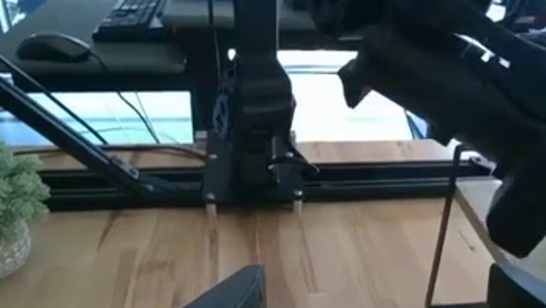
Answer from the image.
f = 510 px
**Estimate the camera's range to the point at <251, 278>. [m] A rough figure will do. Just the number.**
0.10

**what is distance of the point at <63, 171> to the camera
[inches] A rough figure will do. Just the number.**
27

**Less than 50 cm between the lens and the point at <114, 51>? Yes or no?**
No

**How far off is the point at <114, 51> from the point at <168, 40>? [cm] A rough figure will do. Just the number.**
11

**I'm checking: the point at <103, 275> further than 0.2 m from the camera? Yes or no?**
Yes

